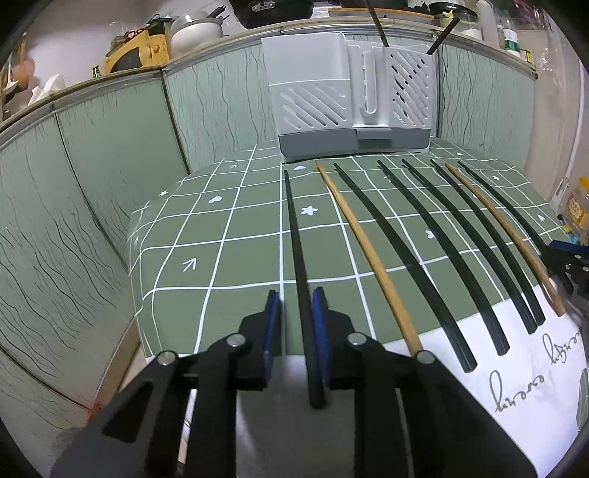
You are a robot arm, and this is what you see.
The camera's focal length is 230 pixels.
Input: Can you measure the white slotted utensil holder located at x=350, y=96 to the point at x=159, y=104?
Output: 71.3 cm.
Input: Is the point at x=167, y=368 further away from the camera than the green checked tablecloth located at x=220, y=257?
Output: No.
Input: Please determine whether the point at x=207, y=230 is closer to the camera than the white slotted utensil holder located at x=350, y=96.
Output: Yes.
Input: Find the depth of the point at x=296, y=434.
Output: 7.3 cm.
Input: What's the straight distance from the green checked tablecloth located at x=220, y=257 over to the point at x=296, y=434?
Output: 13.0 cm.
